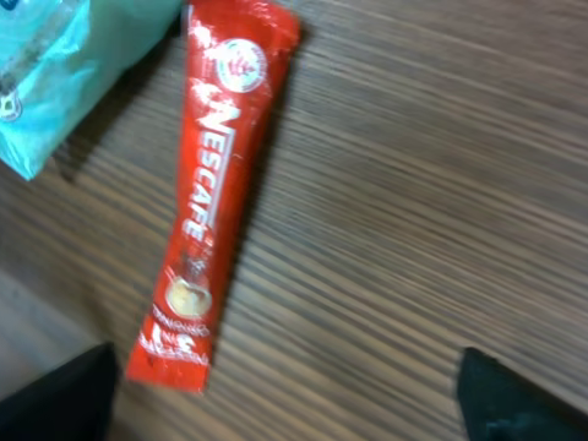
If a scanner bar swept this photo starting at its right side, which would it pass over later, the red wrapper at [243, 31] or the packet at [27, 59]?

The packet

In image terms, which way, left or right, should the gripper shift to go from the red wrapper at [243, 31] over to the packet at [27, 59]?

Left

